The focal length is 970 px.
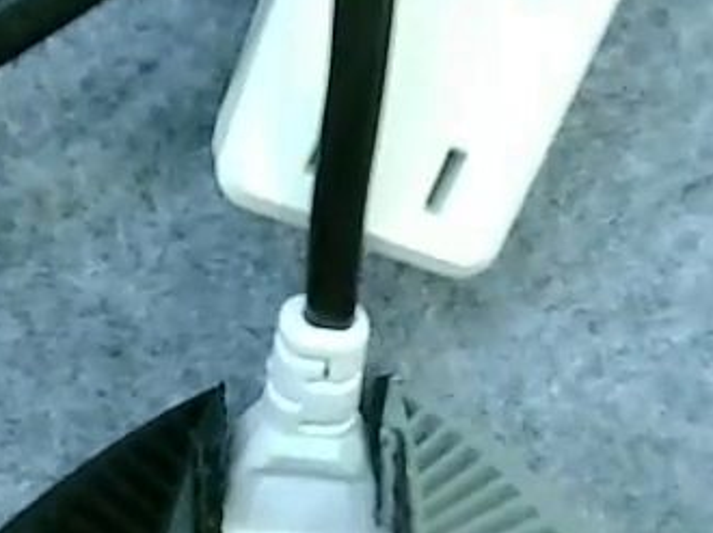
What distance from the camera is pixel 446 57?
8.7 cm

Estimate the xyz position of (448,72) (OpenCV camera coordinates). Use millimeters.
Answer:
(8, -17, 88)

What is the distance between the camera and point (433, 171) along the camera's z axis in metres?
0.09

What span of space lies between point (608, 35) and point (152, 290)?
6.0cm

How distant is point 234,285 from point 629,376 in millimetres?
53

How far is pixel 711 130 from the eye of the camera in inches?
4.53

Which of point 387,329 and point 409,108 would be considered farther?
point 387,329

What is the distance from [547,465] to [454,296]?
0.097 ft

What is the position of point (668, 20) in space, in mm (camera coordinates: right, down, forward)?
(34, -27, 109)

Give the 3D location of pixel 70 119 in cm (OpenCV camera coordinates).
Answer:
(-3.2, -1.6, 10.7)

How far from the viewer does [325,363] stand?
0.342 ft

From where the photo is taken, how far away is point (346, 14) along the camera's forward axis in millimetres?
80

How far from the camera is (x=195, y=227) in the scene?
0.375ft

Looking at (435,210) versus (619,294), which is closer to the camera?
(435,210)

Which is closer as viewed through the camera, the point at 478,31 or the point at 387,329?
the point at 478,31

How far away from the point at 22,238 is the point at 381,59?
53 millimetres

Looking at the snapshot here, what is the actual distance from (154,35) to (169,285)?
30mm

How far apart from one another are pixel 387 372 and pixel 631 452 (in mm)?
36

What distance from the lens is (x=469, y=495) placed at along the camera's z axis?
0.10 meters

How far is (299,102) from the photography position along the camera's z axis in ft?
0.29

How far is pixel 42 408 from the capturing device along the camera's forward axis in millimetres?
124
